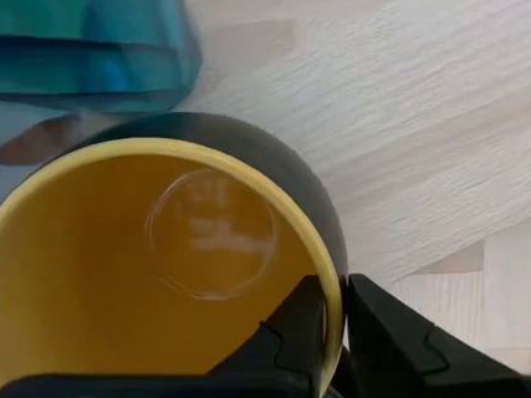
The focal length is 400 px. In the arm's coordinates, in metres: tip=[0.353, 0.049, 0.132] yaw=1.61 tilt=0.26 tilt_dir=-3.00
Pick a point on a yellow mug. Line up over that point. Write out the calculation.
Yellow mug: at (144, 265)
Where the gripper would land: (321, 241)
Gap right in the image ≈ -0.073 m
Gap up in the image ≈ -0.003 m
Image right, in the arm's axes = (cos(yaw), sin(yaw)) = (cos(1.61), sin(1.61)) = (-0.039, 0.999)
Image up, in the arm's axes = (-sin(yaw), cos(yaw)) = (-0.999, -0.039)
Move = gap right × image right + gap up × image up = -0.073 × (-0.039, 0.999) + (-0.003) × (-0.999, -0.039) = (0.006, -0.073) m
Target = tip + move = (0.353, 0.049) + (0.006, -0.073) = (0.359, -0.024) m
Length of the move = √(0.006² + (-0.073)²) = 0.073 m
Lined up already (within 0.02 m)? 0.073 ≥ 0.02, so no
